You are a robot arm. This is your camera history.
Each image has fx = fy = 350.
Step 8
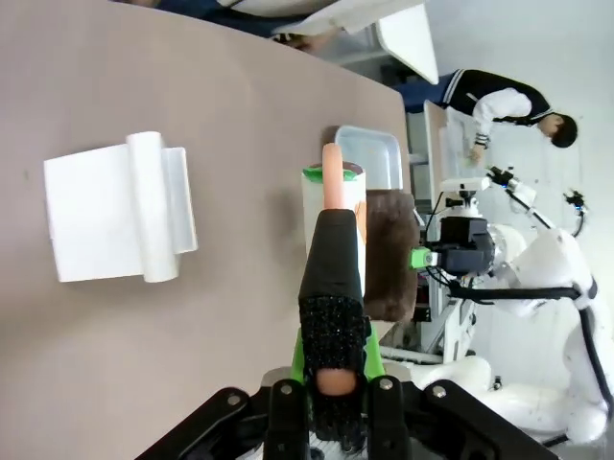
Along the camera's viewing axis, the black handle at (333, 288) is 10.2 centimetres out.
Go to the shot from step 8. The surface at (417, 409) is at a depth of 9.5 centimetres.
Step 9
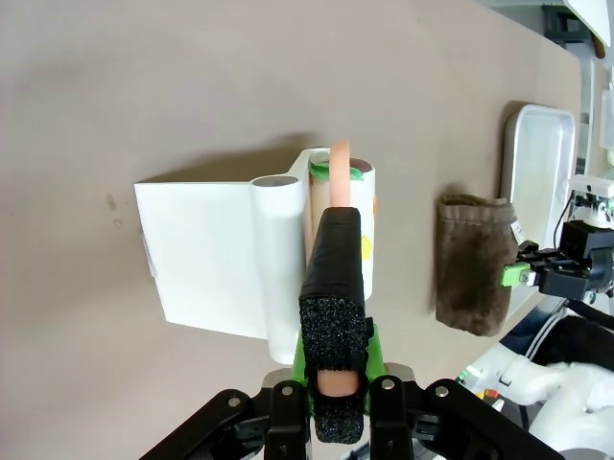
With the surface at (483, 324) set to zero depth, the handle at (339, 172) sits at -19.0 centimetres.
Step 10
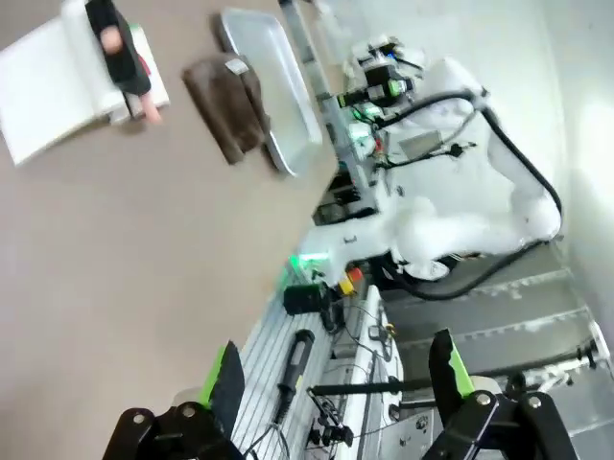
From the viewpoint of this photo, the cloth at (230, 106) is 50.4 centimetres away.
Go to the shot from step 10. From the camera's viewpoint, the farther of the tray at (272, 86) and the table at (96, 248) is the tray.
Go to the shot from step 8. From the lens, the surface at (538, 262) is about 47.8 centimetres away.
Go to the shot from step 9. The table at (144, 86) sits 18.7 centimetres from the camera.
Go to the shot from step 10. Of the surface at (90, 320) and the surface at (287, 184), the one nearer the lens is the surface at (90, 320).
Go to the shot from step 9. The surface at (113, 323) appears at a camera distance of 22.1 centimetres.
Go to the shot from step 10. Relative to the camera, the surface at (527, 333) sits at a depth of 281.4 centimetres.
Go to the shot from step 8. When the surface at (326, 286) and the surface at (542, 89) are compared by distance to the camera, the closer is the surface at (326, 286).
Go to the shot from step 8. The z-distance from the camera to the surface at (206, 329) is 37.9 centimetres.
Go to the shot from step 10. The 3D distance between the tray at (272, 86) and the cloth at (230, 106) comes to 24.3 centimetres.
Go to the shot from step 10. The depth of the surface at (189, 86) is 44.9 centimetres.
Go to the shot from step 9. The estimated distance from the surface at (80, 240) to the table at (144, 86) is 10.7 centimetres.
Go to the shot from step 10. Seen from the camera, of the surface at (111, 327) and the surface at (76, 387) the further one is the surface at (111, 327).
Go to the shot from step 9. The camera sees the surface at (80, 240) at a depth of 19.3 centimetres.
